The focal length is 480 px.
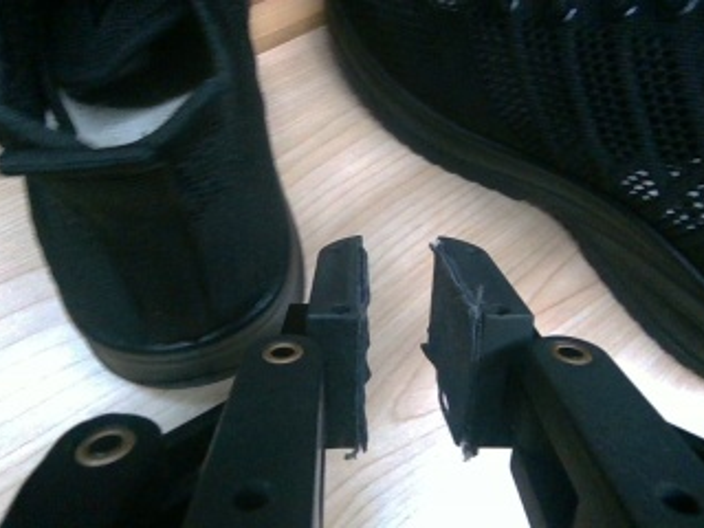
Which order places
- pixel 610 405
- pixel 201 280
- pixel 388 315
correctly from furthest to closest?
pixel 388 315, pixel 201 280, pixel 610 405

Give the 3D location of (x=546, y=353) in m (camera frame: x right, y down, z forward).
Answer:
(0.030, 0.014, 0.072)

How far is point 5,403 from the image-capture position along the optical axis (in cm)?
16.6

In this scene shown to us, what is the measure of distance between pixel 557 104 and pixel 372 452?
0.14 metres

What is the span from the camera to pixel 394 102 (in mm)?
210

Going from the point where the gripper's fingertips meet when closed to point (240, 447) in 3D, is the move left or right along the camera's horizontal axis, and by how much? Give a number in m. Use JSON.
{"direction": "left", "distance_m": 0.023}

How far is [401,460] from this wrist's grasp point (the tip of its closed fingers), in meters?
0.09

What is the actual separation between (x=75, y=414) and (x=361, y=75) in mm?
180

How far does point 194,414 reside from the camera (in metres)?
0.17

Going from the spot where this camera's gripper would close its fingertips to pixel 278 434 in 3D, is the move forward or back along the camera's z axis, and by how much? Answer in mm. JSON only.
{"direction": "back", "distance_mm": 57}

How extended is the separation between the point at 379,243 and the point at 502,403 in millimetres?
128

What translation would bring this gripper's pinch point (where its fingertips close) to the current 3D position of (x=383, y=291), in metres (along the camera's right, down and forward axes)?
(0.003, 0.004, 0.082)

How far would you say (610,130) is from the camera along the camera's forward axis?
0.16 meters

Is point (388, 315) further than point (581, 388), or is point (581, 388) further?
point (388, 315)

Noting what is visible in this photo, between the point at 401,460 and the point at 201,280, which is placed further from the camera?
the point at 401,460

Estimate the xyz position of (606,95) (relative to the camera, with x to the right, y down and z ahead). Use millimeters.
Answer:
(84, -55, 156)

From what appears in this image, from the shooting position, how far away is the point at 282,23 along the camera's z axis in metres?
0.24

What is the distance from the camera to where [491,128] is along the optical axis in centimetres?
19.0

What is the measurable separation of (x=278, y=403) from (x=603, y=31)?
0.519ft

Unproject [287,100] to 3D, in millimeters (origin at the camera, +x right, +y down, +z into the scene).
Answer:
(-31, -79, 230)

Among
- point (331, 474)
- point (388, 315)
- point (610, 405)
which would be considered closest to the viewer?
point (610, 405)

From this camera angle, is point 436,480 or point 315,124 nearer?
point 436,480

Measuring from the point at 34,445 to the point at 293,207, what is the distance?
12.8 cm

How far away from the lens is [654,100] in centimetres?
14.8

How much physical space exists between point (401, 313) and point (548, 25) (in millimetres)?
116

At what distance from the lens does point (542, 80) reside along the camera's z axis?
0.549 ft

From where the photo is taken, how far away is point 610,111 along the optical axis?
157 millimetres
